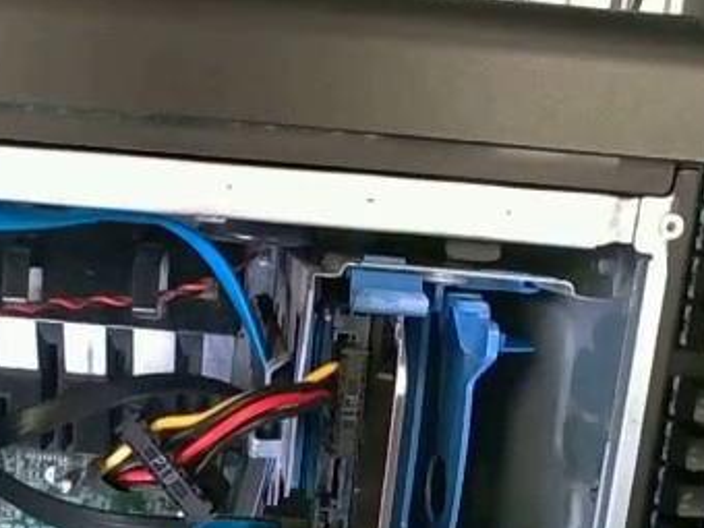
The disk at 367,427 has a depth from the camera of 7.6 inches.
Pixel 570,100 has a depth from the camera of 6.7 inches.
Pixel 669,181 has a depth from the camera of 6.9 inches.
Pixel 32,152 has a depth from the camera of 6.2 inches.
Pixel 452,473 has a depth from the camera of 8.6 inches.
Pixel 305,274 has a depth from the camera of 7.7 inches.
